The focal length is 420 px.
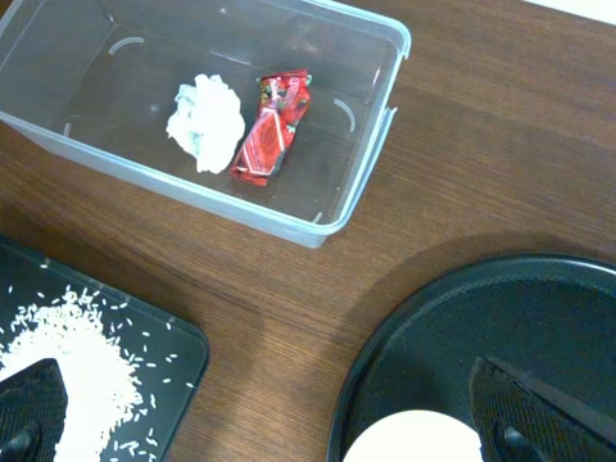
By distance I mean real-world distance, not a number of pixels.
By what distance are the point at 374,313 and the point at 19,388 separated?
1.041 ft

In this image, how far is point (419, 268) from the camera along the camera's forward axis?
382 millimetres

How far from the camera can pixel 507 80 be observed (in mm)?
446

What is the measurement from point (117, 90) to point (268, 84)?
161 millimetres

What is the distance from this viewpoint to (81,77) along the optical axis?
0.415 metres

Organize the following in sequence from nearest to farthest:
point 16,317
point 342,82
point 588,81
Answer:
point 16,317, point 342,82, point 588,81

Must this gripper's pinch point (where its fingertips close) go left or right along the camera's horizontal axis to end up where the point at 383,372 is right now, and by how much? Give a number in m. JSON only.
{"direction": "right", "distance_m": 0.071}

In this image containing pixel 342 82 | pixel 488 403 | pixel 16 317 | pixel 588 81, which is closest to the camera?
pixel 488 403

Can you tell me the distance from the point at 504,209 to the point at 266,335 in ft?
0.816

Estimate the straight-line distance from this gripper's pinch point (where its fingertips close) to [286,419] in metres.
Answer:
0.272

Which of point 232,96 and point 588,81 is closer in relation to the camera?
point 232,96

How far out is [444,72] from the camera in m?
0.445

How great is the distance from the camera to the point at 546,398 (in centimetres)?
7.6

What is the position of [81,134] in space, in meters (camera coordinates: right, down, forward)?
(-0.229, -0.098, 0.400)

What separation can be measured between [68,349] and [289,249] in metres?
0.210

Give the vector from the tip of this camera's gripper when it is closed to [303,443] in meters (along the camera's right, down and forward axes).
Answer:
(0.006, 0.137, 0.240)

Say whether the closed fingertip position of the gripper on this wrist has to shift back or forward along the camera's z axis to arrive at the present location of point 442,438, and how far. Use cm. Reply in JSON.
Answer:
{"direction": "forward", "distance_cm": 20.7}

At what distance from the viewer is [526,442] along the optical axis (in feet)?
0.271

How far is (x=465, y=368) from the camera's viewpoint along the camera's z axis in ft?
1.167

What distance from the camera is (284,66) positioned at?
0.424m

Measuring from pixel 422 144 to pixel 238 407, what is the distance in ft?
0.974

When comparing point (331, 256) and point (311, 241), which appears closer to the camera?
point (311, 241)

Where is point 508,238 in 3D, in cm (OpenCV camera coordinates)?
(18.1, 0.6, 39.6)

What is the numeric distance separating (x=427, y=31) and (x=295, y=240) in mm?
279

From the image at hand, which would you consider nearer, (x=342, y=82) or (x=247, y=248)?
(x=247, y=248)

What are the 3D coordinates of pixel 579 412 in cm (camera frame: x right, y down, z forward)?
(4.3, 2.9, 7.1)

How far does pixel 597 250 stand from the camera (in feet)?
1.302
